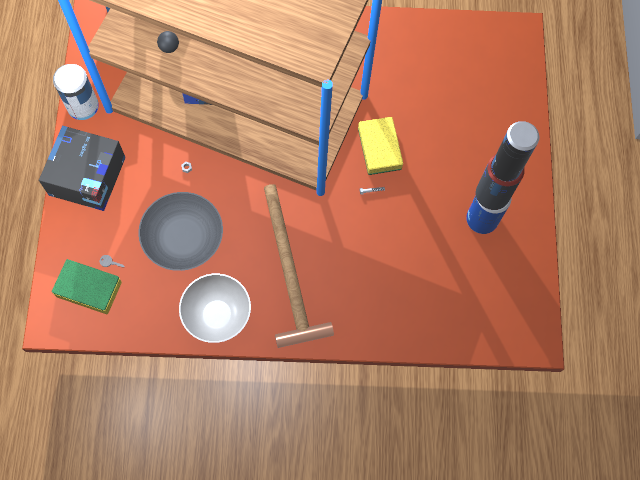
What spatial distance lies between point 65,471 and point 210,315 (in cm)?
83.9

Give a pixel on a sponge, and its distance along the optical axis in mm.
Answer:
(380, 145), 1826 mm

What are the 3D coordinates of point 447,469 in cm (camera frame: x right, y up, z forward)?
(33.0, -59.3, 230.4)

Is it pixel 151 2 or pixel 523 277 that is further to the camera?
pixel 523 277

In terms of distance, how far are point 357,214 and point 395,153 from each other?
148 millimetres

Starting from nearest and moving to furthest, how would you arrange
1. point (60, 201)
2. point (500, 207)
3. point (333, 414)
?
point (500, 207) < point (60, 201) < point (333, 414)

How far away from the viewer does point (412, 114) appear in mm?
1885

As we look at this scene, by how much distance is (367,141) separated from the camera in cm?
182.8

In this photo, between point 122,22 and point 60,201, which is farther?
point 60,201

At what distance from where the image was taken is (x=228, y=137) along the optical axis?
1.84m

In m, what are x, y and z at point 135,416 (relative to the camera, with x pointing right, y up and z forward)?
(-0.482, -0.462, 2.332)

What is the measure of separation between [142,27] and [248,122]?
29.8cm

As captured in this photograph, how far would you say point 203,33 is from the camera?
143.4 cm

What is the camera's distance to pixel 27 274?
245.6cm

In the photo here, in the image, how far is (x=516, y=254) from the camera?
1784mm

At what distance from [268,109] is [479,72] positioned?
0.54 m

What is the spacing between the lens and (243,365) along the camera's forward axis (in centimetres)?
238.4

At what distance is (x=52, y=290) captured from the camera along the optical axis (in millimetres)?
1701

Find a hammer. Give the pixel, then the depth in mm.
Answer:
(291, 280), 1728 mm
